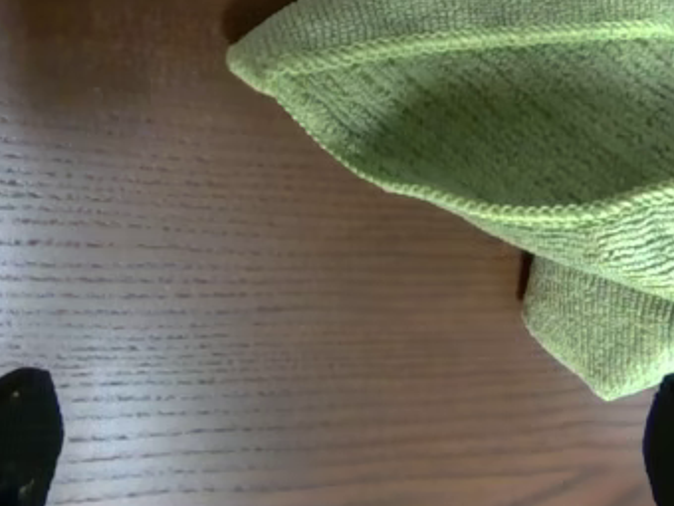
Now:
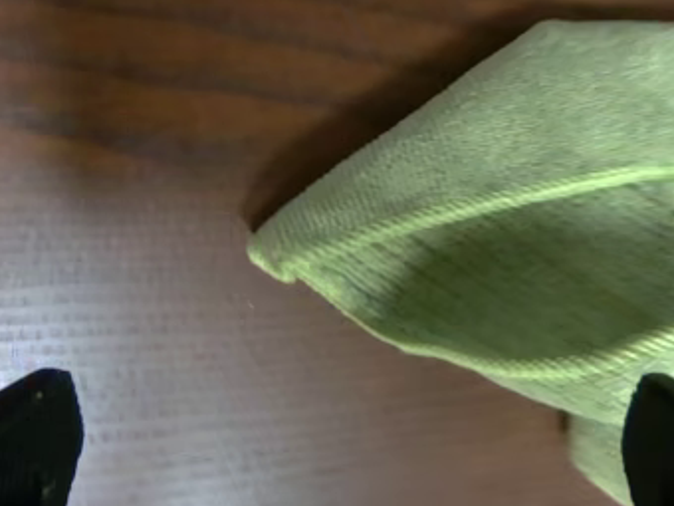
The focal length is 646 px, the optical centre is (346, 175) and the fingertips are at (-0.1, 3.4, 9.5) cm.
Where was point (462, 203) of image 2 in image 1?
[468, 31]
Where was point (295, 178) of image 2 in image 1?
out of view
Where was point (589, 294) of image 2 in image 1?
[582, 149]
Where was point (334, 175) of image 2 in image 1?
out of view
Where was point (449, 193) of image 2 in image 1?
[455, 18]
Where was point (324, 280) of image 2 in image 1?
[304, 108]
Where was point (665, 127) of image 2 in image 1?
out of view
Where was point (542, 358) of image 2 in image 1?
[530, 205]
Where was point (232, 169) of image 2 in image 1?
out of view
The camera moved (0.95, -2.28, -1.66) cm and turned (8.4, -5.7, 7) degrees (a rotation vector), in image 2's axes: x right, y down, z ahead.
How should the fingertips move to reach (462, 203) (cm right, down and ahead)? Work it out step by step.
In image 1: (468, 31)
Lens distortion: small
With the camera's turn undone = (468, 31) rotated by (-8.4, 5.7, -7) degrees = (519, 108)
Parallax in y = 108 - 203 = -95 px
Pixels from centre = 108 - 175 = -67 px
Depth = (focal length · move down - pixels from centre · move ahead) / parallax = (646 · (-2.28) - (-67) · (-1.66)) / (-95) = (-1472.88 - 111.22) / (-95) = -1584.1 / (-95) = 16.7 cm
Right of the camera = (x - centre x) · depth / focal length = (462 - 346) · 16.7 / 646 = 3.0 cm
Down from the camera = (y - centre y) · depth / focal length = (203 - 175) · 16.7 / 646 = 0.7 cm
Offset = (right, down, depth) - fingertips = (3.0, 0.7, 16.7) - (-0.1, 3.4, 9.5) = (3.1, -2.7, 7.2) cm
If I closed now, would that point be between the fingertips? no
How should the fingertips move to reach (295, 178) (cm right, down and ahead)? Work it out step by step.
In image 1: out of view, so can't triangulate
Estimated depth ≈ 18.2 cm
Right of the camera = (x - centre x) · depth / focal length = (295 - 346) · 18.2 / 646 = -1.4 cm
Down from the camera = (y - centre y) · depth / focal length = (178 - 175) · 18.2 / 646 = 0.1 cm
Offset = (right, down, depth) - fingertips = (-1.4, 0.1, 18.2) - (-0.1, 3.4, 9.5) = (-1.3, -3.3, 8.7) cm
If I closed now, would that point be between the fingertips? no
